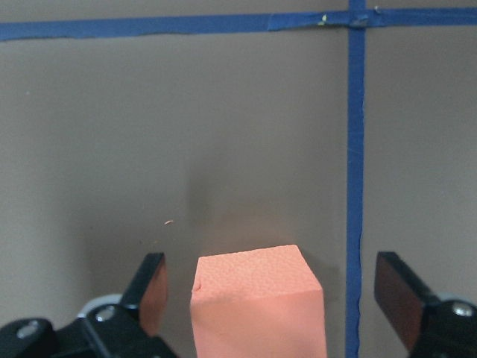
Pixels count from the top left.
The horizontal offset in the image from the tool tip to the orange block @ 257,306 is 0.6 centimetres to the left.
From the lens, the orange block @ 257,306 is about 15.2 centimetres away.
